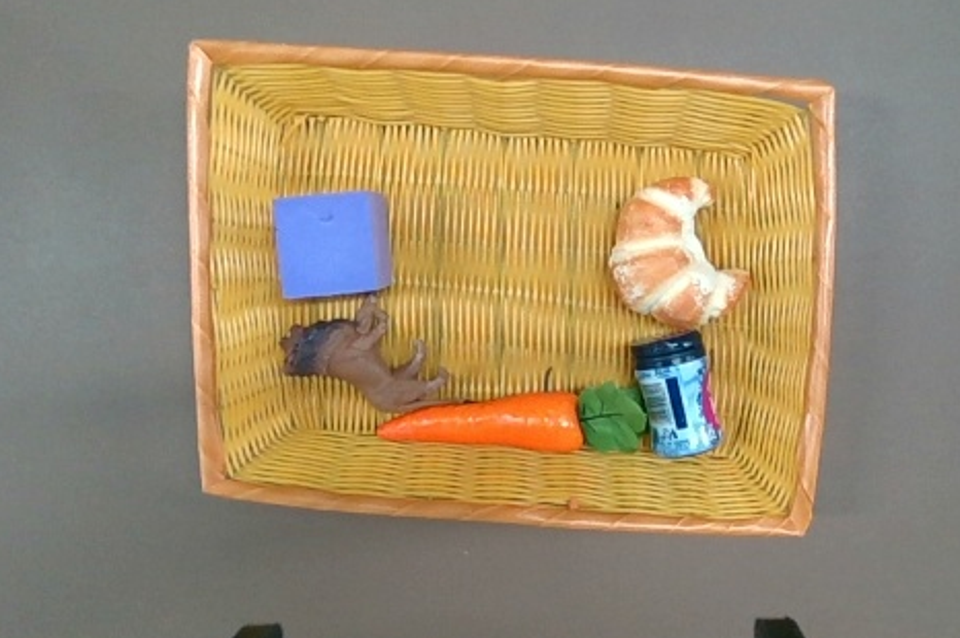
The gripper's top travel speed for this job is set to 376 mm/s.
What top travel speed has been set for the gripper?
376 mm/s
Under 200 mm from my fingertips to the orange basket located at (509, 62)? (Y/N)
N
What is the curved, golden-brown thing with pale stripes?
It looks like a croissant.
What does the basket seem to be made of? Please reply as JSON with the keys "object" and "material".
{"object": "basket", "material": "woven wicker"}
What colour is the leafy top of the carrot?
The leafy top of the carrot is green.
